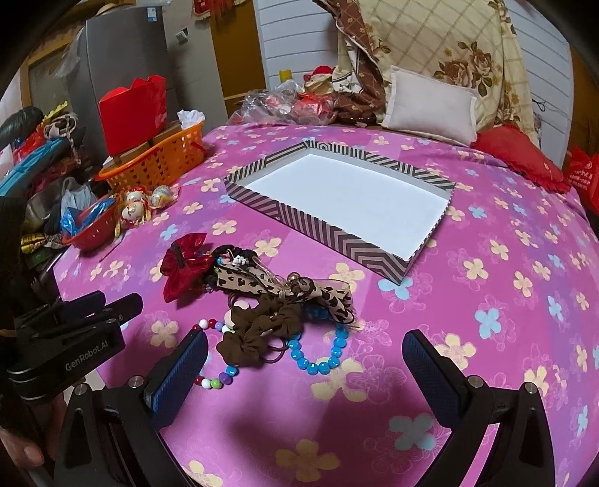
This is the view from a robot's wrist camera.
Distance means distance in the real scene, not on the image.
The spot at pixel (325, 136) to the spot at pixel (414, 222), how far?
The straight-line distance between the spot at pixel (325, 136) and the spot at pixel (414, 222) is 45.0cm.
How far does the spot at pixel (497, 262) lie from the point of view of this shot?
Relative to the camera, the spot at pixel (497, 262) sits at a depth of 22.5cm.
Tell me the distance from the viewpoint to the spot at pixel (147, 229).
From the viewpoint of this photo, the spot at pixel (147, 229) is 36.3cm away.
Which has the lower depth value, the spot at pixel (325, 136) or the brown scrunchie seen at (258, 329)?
For the spot at pixel (325, 136) versus the brown scrunchie seen at (258, 329), closer to the camera is the brown scrunchie seen at (258, 329).
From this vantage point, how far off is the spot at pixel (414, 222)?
The spot at pixel (414, 222) sits 29.0cm from the camera.
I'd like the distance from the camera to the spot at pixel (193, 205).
The scene depth at the spot at pixel (193, 205) is 39.2cm.
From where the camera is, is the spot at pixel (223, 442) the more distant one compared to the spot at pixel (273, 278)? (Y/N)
N
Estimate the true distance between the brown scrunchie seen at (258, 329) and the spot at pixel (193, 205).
The brown scrunchie seen at (258, 329) and the spot at pixel (193, 205) are 31.8cm apart.
